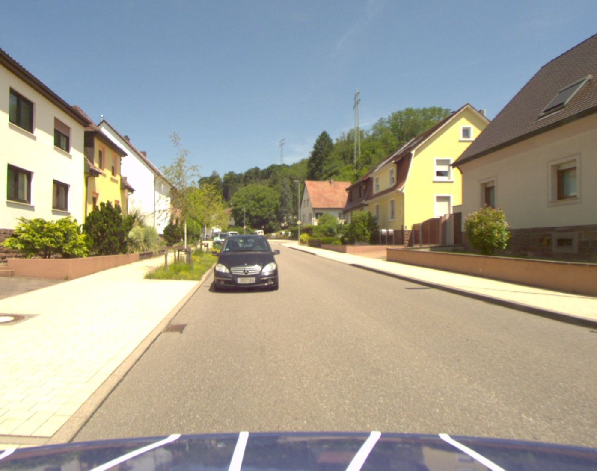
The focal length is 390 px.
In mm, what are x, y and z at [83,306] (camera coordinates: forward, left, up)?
(7969, 4766, -1568)

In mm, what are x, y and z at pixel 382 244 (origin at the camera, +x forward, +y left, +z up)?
(33359, -6597, -743)

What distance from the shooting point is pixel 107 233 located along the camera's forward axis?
15814 millimetres

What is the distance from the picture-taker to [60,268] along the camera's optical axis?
11090 millimetres

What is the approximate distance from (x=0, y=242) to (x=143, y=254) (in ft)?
26.8

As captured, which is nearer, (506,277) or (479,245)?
(506,277)

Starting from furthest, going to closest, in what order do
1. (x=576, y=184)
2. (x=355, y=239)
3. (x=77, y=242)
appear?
(x=355, y=239)
(x=576, y=184)
(x=77, y=242)

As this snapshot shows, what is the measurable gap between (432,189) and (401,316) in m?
22.7

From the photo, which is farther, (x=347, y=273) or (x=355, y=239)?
(x=355, y=239)

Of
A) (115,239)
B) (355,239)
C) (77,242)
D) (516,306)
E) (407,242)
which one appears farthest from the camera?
(355,239)

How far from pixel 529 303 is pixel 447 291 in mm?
1945

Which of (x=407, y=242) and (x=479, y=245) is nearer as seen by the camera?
(x=479, y=245)

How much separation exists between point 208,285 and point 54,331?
6888 mm

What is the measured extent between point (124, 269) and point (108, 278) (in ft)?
10.6

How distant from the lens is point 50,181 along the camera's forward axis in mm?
15193

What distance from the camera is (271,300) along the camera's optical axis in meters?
9.88

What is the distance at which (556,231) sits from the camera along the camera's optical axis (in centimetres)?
1505

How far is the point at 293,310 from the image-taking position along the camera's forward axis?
8591mm

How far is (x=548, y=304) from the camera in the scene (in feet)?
29.5

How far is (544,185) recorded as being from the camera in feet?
51.1

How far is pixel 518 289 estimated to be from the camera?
11172 millimetres

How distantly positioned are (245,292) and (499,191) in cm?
1281

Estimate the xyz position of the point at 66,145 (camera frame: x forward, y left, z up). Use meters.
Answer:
(17.19, 11.11, 4.29)
